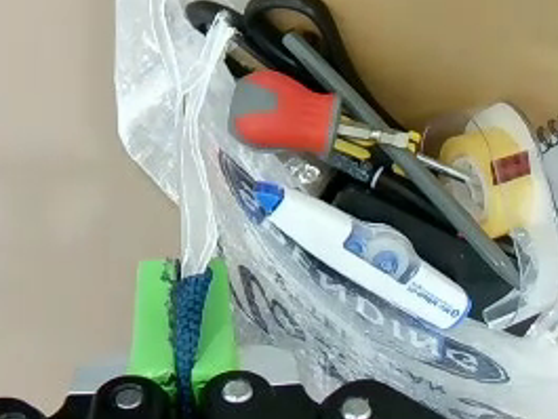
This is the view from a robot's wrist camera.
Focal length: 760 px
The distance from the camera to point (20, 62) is 35.1 cm.
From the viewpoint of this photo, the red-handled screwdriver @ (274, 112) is 25.2 cm away.
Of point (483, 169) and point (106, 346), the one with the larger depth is point (106, 346).
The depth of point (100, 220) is 36.0 cm.
